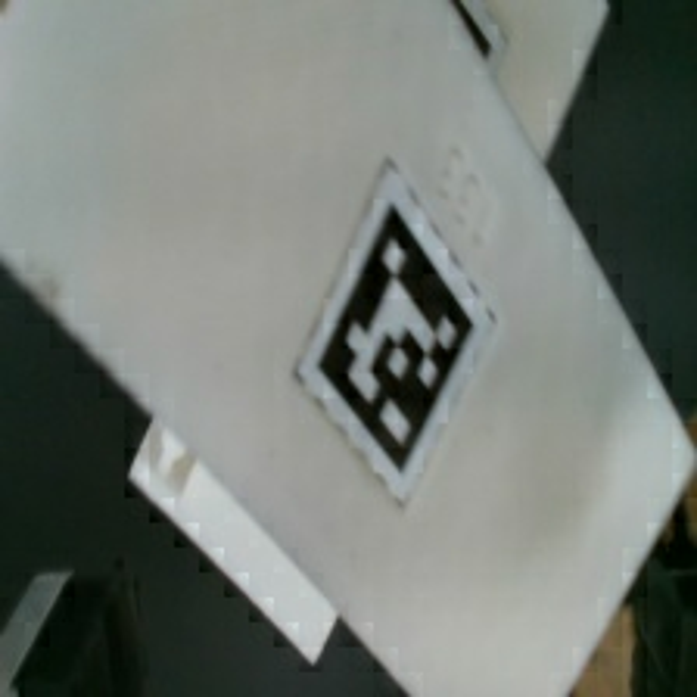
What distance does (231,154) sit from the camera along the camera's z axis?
7.7 cm

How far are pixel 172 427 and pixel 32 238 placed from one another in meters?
0.026

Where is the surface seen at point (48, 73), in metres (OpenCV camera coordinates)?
(-0.043, -0.022, 0.070)

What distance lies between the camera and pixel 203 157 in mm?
76

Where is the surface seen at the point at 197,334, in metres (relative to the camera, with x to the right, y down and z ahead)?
(-0.025, -0.001, 0.080)

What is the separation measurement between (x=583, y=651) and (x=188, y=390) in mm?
87

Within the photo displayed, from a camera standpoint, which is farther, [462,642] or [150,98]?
[462,642]

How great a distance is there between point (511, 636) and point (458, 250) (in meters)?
0.048

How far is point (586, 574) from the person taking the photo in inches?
4.04

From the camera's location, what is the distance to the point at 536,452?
95 millimetres

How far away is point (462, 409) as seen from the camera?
0.296 feet

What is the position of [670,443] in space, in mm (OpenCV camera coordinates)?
(65, 12, 102)

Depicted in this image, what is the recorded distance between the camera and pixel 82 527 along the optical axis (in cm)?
25.5

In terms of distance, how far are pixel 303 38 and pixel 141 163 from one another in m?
0.027

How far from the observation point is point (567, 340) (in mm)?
92

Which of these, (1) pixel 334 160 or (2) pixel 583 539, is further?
(2) pixel 583 539

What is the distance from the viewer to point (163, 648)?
10.65 inches

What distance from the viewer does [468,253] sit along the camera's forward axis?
0.085m

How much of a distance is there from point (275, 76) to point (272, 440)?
34mm

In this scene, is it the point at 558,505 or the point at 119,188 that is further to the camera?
the point at 558,505
